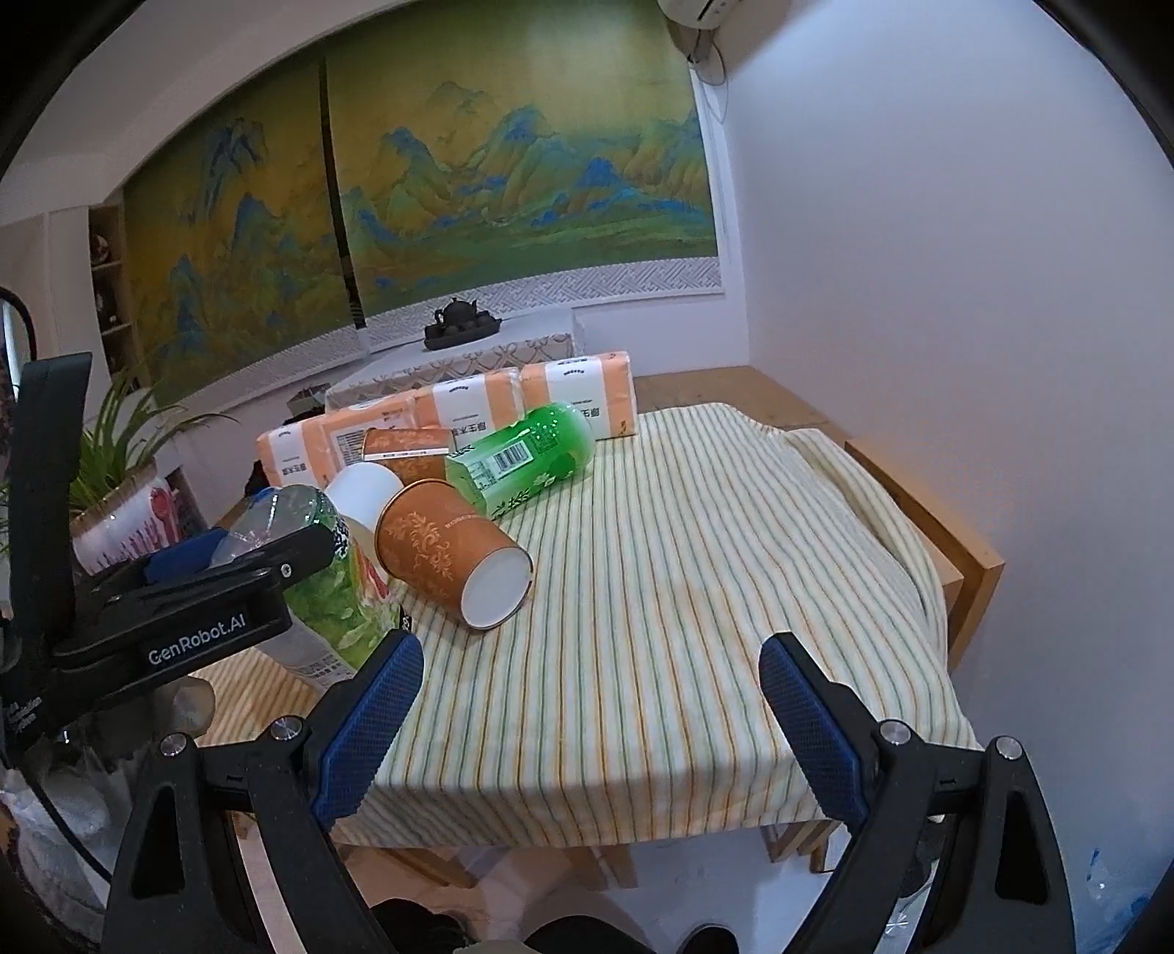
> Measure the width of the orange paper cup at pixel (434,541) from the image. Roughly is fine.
About 0.06 metres.
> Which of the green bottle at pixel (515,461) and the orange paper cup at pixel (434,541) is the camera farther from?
Looks like the green bottle.
